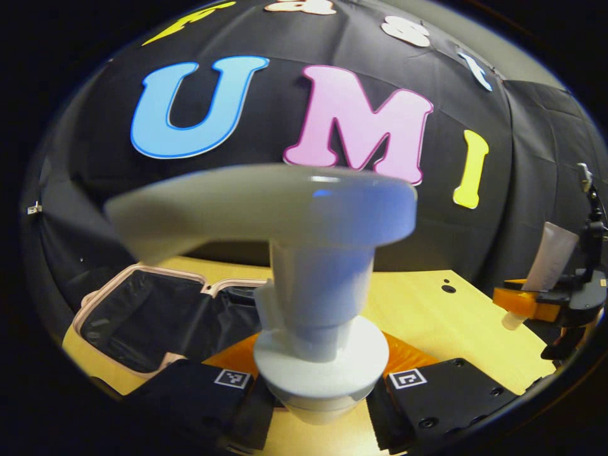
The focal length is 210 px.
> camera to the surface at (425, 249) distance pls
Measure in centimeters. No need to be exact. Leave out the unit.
58
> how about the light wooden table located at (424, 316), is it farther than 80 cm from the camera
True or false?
False
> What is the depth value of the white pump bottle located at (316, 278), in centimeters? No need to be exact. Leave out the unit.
6
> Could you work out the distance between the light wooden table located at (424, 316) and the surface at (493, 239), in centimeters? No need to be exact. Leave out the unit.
60
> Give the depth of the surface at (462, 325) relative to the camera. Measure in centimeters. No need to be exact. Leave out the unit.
34
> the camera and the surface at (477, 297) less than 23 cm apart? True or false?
False
